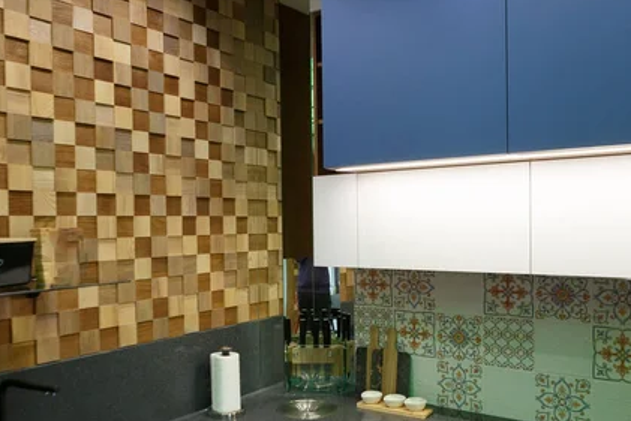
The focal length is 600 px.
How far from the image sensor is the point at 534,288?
212cm

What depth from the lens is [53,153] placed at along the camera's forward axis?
1.82m

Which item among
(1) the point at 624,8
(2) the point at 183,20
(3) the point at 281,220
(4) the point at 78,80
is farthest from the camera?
(3) the point at 281,220

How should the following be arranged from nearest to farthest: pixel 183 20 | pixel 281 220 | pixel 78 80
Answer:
1. pixel 78 80
2. pixel 183 20
3. pixel 281 220

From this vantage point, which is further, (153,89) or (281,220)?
(281,220)

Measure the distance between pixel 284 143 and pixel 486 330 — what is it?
1.21 m

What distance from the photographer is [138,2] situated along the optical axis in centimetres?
212

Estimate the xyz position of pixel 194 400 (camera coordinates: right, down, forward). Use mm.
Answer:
(-465, 728, 2244)

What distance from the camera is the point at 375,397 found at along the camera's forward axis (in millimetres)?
2292

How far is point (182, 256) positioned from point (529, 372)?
133 centimetres

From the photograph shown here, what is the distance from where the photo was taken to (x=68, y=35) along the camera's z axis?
1.89 m

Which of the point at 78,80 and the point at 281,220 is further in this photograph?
the point at 281,220

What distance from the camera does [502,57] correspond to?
177 centimetres

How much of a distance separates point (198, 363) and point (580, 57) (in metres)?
1.65

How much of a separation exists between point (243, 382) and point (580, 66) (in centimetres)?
172

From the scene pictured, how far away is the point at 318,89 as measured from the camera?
2517 mm

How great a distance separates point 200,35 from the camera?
2.35m

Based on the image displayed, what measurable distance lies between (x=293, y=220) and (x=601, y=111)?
1.43 m

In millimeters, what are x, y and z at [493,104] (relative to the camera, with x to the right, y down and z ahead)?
(520, -309, 1779)

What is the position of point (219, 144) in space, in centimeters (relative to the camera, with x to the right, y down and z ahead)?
(-39, -27, 243)

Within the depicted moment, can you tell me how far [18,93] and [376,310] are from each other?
1.54 meters

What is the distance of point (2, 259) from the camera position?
145 centimetres

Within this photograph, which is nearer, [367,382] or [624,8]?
[624,8]
